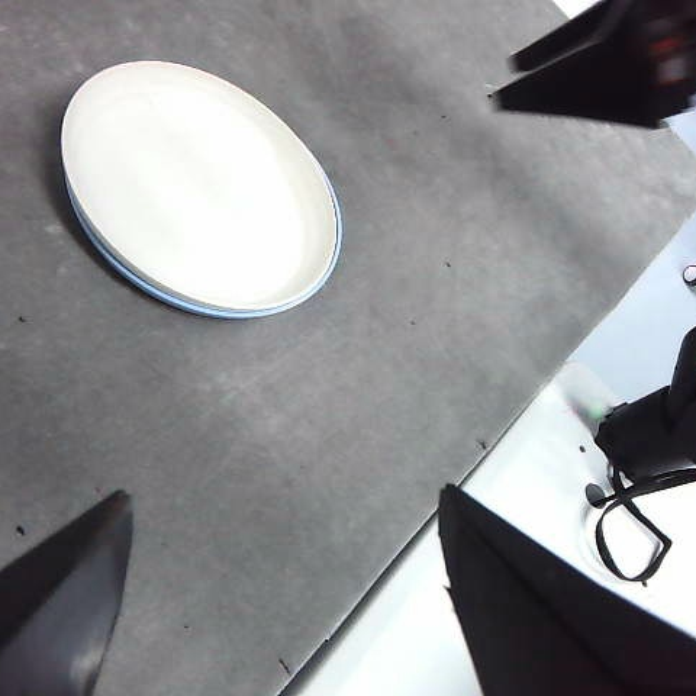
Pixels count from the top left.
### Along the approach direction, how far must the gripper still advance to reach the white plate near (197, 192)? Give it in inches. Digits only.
15.2

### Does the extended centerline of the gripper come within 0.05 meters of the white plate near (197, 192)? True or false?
false

